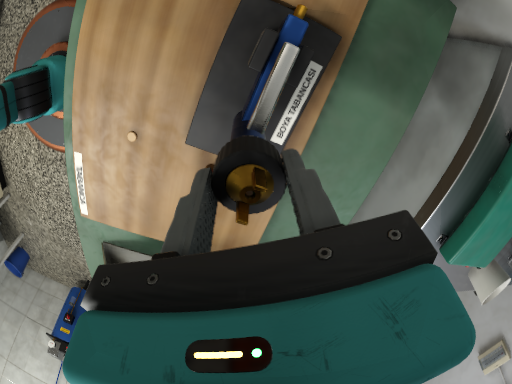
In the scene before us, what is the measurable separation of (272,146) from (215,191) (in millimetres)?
45

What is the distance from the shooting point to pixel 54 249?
64.46 inches

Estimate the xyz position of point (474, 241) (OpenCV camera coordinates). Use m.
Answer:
(0.445, 0.101, 0.327)

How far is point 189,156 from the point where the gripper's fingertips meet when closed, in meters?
0.182

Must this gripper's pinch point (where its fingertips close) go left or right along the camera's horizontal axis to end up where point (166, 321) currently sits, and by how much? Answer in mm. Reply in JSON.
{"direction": "left", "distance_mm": 18}

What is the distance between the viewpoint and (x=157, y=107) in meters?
0.268

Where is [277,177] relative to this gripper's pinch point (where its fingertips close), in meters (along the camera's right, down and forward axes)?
(0.017, 0.005, -0.016)

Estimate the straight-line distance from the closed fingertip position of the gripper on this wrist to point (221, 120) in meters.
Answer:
0.144

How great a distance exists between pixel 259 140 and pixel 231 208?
46mm

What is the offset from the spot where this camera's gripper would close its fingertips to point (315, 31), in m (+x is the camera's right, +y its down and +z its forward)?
(0.070, -0.165, 0.062)

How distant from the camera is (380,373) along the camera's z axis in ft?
0.099

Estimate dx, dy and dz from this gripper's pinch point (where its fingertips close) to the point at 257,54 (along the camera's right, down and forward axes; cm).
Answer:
(0.6, -10.3, 2.4)

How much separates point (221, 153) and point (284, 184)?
4.2 centimetres

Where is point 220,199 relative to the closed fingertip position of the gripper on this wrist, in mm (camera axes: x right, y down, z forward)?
(-17, 18, -9)

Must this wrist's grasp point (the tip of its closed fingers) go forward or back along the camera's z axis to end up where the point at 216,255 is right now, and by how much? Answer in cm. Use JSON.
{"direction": "back", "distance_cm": 8.5}

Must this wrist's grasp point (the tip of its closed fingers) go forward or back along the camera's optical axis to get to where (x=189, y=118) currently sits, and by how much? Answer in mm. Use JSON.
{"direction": "forward", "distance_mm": 127}

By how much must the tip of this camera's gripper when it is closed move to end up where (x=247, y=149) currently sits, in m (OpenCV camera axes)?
(0.000, -0.010, -0.025)

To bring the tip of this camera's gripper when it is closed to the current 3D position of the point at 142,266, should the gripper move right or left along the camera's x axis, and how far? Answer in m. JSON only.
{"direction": "left", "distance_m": 0.033}

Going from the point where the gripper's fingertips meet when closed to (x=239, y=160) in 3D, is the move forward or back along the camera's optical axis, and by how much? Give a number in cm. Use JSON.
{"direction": "back", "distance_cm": 2.3}

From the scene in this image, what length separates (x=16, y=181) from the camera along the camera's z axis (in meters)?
1.207
